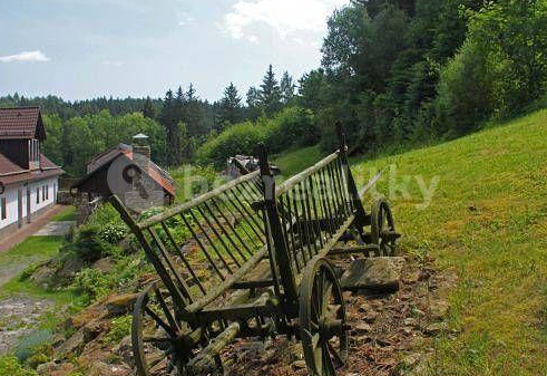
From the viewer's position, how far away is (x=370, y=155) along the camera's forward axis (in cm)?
2664

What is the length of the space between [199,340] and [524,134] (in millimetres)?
11728

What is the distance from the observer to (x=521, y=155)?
35.8 ft

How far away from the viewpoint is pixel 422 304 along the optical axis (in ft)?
17.5

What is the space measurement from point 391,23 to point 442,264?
27.0m

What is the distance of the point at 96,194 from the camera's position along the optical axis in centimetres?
2944

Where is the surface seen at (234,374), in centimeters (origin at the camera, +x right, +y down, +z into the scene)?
(-37, 178, 480)

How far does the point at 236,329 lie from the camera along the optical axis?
13.4 feet

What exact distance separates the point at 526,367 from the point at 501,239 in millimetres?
3290

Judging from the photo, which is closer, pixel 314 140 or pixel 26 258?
pixel 26 258

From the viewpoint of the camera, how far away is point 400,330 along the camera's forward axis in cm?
484

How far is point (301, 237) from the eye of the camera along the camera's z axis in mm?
4974

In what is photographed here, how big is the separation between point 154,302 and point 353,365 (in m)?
3.83

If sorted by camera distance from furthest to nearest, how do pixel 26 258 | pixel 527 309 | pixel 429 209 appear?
pixel 26 258, pixel 429 209, pixel 527 309

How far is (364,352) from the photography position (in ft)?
15.1

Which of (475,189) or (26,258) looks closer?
(475,189)

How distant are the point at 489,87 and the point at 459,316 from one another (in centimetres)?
1721

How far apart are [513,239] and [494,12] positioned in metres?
15.3

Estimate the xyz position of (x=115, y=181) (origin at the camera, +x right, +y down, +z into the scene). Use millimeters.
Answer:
(-8928, -377, 28306)

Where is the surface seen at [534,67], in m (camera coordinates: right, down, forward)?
(9.81, -4.53, 18.83)

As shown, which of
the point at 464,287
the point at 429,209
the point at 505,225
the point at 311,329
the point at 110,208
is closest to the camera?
the point at 311,329

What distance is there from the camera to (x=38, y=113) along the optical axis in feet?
105

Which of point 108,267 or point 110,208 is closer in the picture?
point 108,267
